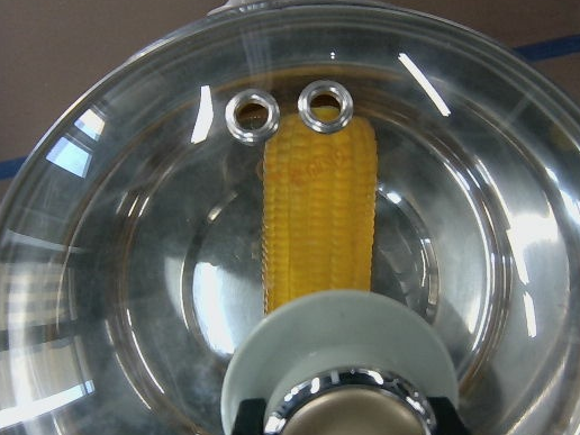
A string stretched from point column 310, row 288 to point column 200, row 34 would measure 109 mm.
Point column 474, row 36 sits 170 mm from the camera.
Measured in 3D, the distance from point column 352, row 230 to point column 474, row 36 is 88 mm.
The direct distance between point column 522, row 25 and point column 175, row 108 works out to 218 mm.
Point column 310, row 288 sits 221 mm from the camera.
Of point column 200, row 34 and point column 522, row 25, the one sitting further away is point column 522, row 25.
